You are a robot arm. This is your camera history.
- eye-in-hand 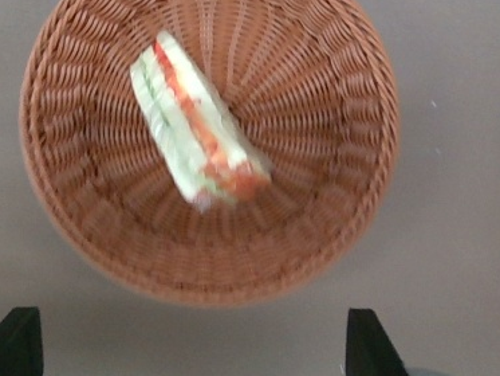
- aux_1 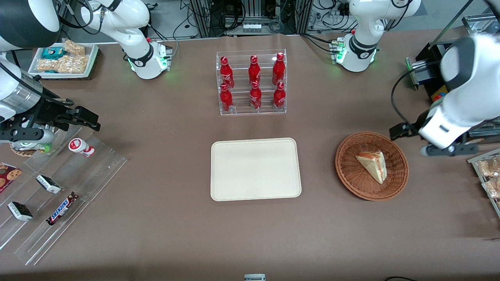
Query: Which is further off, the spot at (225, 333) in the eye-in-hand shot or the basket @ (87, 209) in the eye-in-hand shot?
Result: The spot at (225, 333) in the eye-in-hand shot is the farther one.
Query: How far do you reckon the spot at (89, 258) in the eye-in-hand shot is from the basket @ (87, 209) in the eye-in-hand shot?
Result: About 4.1cm apart.
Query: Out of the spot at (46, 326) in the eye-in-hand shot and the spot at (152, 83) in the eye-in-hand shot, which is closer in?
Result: The spot at (152, 83) in the eye-in-hand shot is nearer the lens.
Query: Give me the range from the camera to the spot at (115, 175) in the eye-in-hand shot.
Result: About 45.4cm from the camera.
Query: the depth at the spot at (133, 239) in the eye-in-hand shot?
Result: Close to 45.7cm.
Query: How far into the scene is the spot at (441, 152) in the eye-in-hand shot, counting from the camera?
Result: 46.6cm.
